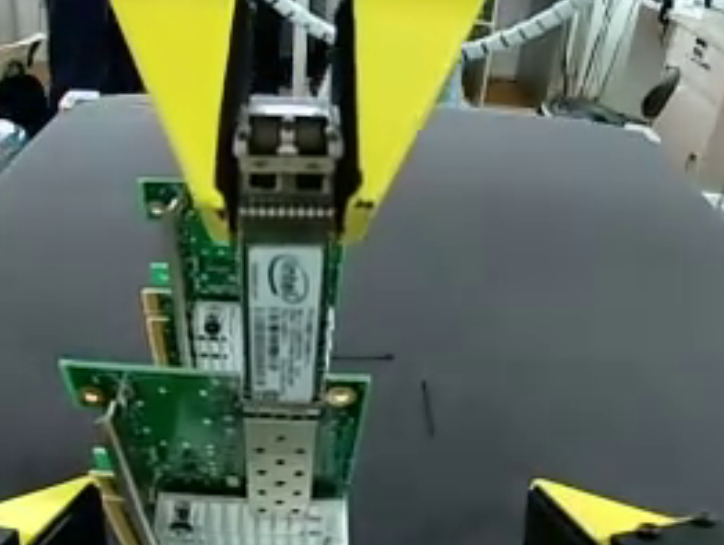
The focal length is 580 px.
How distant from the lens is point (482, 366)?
0.328 meters

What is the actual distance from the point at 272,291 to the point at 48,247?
346 mm

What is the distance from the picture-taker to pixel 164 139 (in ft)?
1.687

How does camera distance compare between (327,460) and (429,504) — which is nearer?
(327,460)

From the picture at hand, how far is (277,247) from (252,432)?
4.6 cm

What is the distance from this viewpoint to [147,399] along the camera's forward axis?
0.112 metres

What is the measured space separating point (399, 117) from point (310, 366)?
0.050 meters

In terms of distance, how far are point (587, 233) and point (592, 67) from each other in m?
2.175

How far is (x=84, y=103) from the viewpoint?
577 mm

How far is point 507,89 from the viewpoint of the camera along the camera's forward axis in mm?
2867

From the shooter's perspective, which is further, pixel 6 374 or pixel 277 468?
pixel 6 374

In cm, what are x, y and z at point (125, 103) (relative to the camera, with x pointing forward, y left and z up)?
(58.3, 25.7, 18.7)

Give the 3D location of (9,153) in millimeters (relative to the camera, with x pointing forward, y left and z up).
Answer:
(1286, 906, 313)

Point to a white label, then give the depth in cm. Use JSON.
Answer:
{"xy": [280, 313], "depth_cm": 10.4}

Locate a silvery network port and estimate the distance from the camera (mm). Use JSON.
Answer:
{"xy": [280, 460], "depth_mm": 123}

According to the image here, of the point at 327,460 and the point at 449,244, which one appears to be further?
the point at 449,244

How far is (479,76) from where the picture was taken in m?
2.758

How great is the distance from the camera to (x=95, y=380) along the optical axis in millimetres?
109

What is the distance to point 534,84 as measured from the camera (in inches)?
109.67

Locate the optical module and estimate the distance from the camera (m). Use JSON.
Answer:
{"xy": [286, 148], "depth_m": 0.088}
